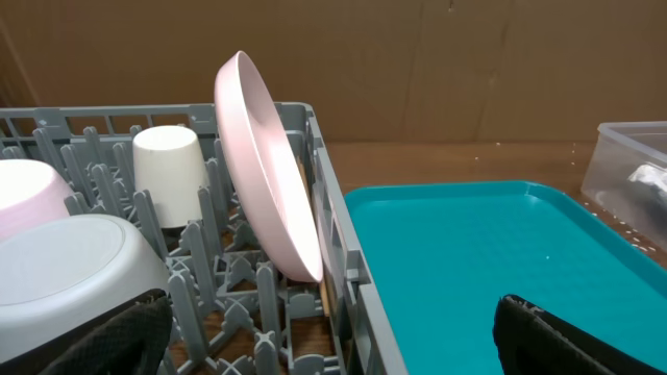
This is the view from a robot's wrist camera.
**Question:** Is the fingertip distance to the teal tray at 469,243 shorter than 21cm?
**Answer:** No.

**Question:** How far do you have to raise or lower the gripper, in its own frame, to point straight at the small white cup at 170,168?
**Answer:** Down by 4.8cm.

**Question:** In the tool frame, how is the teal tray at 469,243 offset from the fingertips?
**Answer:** Right by 15.0cm, then down by 14.8cm, then forward by 24.1cm.

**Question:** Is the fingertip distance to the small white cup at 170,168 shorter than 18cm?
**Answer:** No.

